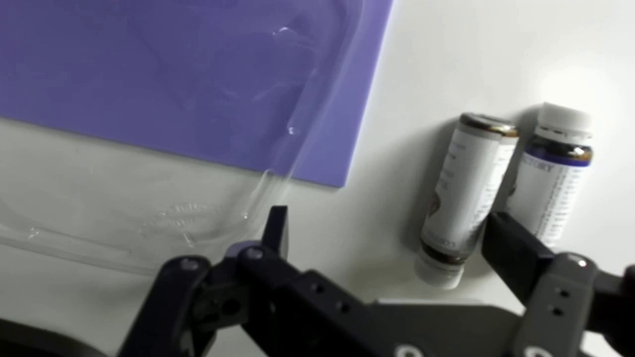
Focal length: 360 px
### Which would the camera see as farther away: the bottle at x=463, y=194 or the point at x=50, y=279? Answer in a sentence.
Given the bottle at x=463, y=194 and the point at x=50, y=279, the farther one from the lens is the point at x=50, y=279.

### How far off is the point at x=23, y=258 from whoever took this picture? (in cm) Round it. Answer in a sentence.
The point at x=23, y=258 lies at roughly 20 cm from the camera.

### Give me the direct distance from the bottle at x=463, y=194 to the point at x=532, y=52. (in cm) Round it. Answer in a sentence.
Between the bottle at x=463, y=194 and the point at x=532, y=52, the distance is 6 cm.

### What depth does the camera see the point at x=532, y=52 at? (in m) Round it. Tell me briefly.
The depth of the point at x=532, y=52 is 0.15 m.

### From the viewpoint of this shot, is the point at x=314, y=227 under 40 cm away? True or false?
True.

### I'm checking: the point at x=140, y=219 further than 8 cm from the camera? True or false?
True.

